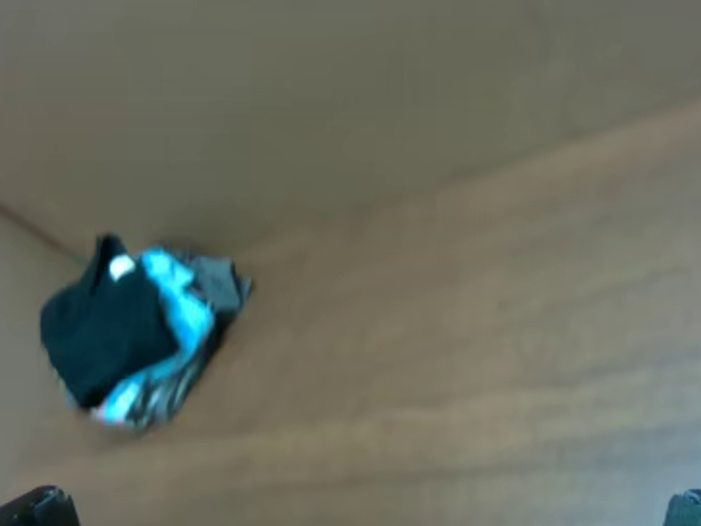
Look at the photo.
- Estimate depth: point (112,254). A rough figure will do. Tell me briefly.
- Somewhere near 936 mm.
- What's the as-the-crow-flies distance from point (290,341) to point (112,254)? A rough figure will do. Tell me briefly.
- About 305 mm, straight-line.
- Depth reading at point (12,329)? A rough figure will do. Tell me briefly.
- 1098 mm, roughly.
